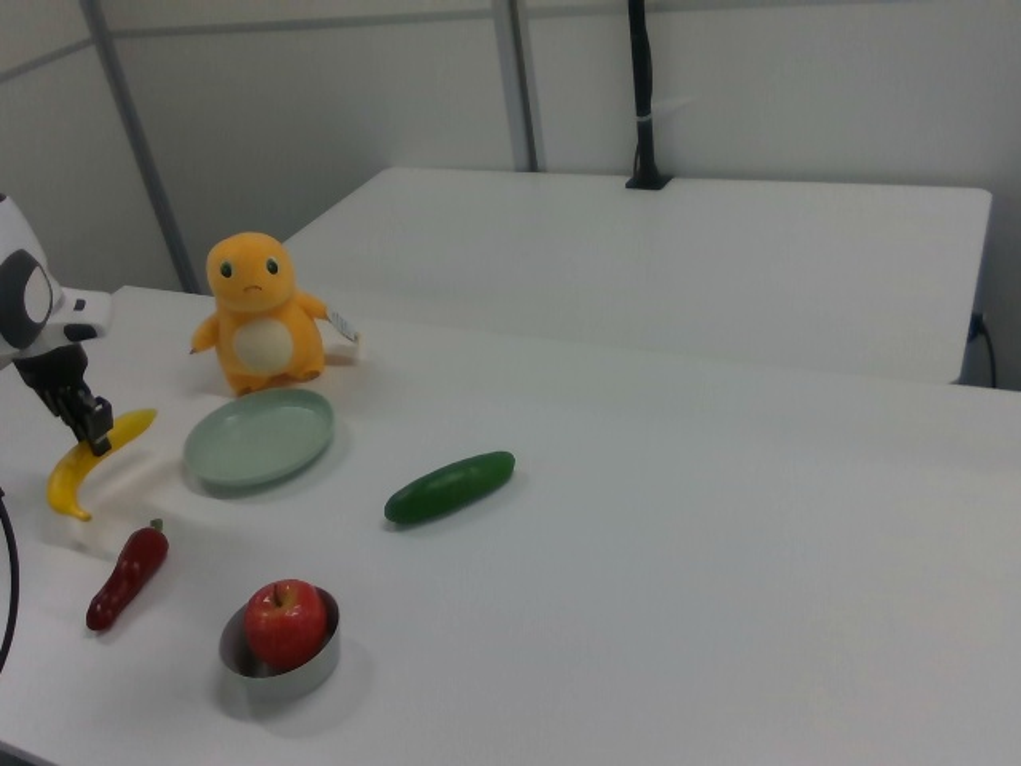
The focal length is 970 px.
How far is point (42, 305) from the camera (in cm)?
100.4
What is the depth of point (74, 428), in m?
1.217
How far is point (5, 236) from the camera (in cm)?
99.4
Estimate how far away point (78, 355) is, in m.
1.133
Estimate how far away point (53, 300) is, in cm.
107.5
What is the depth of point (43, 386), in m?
1.120
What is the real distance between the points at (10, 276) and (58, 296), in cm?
12.6
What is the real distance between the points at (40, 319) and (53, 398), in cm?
20.5
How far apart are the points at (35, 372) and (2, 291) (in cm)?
18.0
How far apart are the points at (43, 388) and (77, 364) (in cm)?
4.5
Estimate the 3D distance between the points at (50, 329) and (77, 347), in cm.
6.1
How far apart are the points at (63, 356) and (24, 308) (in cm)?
15.2
